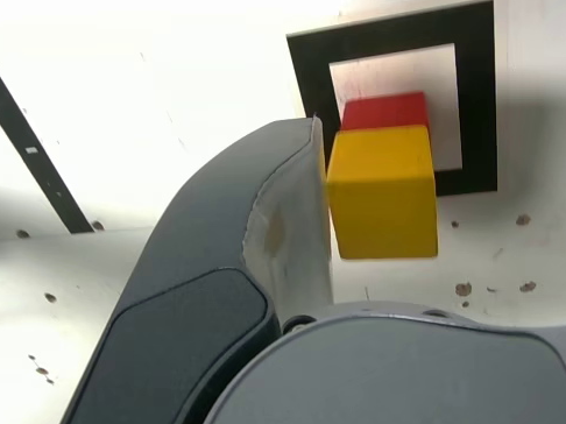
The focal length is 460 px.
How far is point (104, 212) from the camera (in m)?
0.305
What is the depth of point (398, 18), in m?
0.213
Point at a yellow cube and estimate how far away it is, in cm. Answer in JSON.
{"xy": [381, 170], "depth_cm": 17.8}
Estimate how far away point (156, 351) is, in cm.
6.4
